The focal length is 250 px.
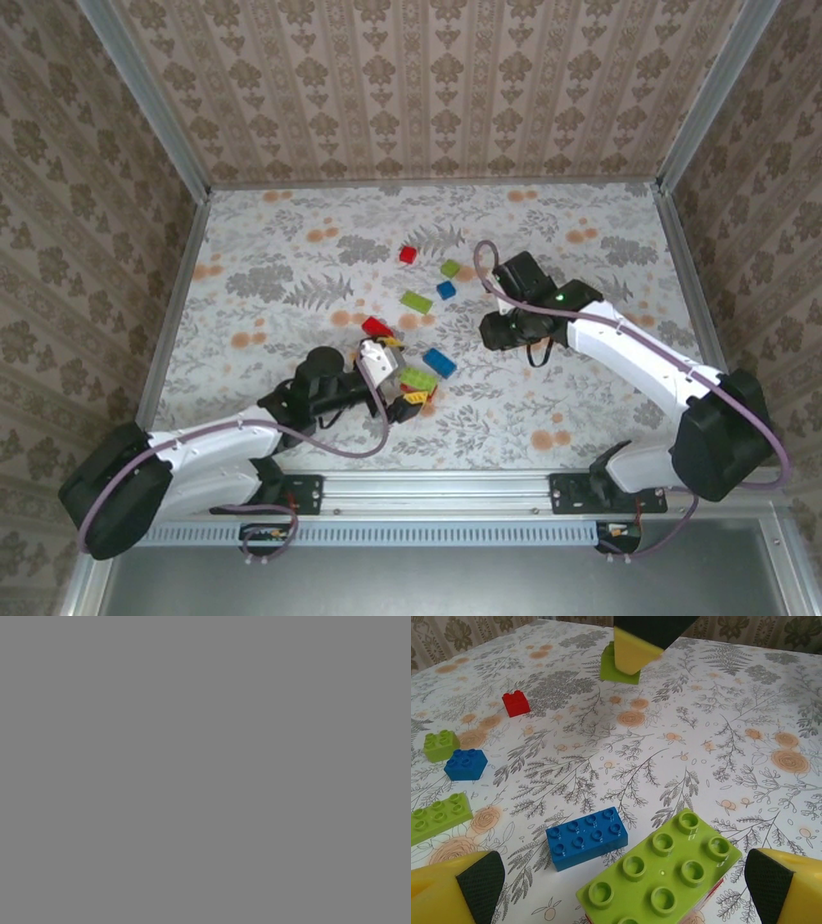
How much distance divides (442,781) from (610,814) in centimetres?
20.3

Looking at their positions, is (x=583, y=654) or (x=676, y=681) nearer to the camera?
(x=676, y=681)

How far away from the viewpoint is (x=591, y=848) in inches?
7.87

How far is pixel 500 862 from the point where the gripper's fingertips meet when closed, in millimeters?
46

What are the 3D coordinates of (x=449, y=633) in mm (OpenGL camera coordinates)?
(-377, 307, -553)

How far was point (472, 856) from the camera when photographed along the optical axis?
0.086m

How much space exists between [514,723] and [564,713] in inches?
2.79

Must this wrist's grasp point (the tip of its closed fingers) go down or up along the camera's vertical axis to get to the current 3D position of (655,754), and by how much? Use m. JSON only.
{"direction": "up", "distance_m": 0.053}

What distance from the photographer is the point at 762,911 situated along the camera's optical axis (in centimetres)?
8.4

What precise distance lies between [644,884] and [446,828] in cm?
22.2

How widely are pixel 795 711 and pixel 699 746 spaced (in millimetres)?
169

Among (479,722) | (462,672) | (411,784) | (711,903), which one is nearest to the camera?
(711,903)

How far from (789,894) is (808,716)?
367 mm

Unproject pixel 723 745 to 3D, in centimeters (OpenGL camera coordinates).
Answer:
(13.0, 3.1, -30.9)

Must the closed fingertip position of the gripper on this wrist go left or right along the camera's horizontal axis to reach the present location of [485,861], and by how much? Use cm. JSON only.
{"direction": "left", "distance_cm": 4.7}

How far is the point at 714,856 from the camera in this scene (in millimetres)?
98

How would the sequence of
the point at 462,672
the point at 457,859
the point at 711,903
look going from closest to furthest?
1. the point at 457,859
2. the point at 711,903
3. the point at 462,672

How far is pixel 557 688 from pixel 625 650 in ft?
0.925

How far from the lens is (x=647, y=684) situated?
16.56 inches

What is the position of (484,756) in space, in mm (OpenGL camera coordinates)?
(-159, 17, -294)

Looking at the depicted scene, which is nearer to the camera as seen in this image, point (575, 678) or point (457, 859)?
point (457, 859)

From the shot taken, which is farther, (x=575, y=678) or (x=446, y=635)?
(x=446, y=635)

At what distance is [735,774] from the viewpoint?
27.5 cm

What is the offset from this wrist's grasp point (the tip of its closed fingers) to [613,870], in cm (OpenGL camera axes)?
(-0.4, -0.5, -0.6)

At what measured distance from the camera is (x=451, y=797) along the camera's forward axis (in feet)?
0.811

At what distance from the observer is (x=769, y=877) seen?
80mm

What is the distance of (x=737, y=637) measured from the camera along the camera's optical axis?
583 mm
